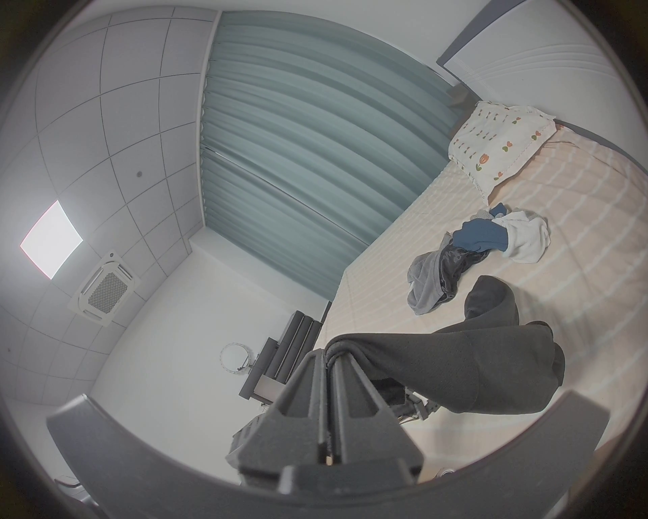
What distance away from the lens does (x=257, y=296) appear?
3166 mm

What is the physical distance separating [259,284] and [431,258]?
288.9 cm

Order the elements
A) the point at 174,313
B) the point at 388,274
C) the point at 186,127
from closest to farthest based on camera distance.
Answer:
the point at 388,274 → the point at 186,127 → the point at 174,313

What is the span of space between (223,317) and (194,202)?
2.027 meters

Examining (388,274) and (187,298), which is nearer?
(388,274)

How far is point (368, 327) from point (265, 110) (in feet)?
6.629

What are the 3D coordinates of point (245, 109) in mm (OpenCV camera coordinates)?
(-796, -1535, 1348)

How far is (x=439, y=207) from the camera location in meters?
0.840

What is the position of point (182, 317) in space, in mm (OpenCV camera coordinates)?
(-2475, 1008, 2460)

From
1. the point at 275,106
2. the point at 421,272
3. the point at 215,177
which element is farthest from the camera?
the point at 215,177

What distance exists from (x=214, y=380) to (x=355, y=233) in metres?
3.130

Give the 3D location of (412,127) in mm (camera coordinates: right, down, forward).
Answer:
(707, -1044, 1085)

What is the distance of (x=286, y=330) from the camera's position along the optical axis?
276.9 cm

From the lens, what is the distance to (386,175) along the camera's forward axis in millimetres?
1438

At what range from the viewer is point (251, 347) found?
270.2 cm

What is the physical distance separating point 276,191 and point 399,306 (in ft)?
6.006

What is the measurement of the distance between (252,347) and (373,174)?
10.201 feet

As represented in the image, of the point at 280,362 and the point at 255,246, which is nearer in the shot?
the point at 280,362

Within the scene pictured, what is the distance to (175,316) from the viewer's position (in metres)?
2.415

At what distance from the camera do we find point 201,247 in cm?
283.7

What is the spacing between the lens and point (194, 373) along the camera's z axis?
84.07 inches

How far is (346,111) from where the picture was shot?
1.169m

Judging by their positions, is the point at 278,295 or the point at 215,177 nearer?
the point at 215,177
